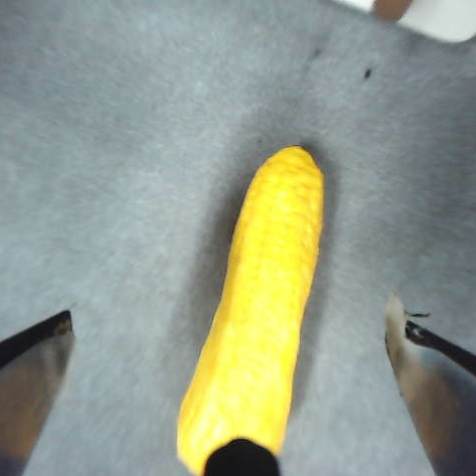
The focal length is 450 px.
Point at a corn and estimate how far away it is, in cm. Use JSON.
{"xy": [266, 317], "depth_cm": 16.6}
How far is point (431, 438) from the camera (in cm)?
10.9
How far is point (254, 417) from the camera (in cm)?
15.9
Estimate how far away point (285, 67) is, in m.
0.20
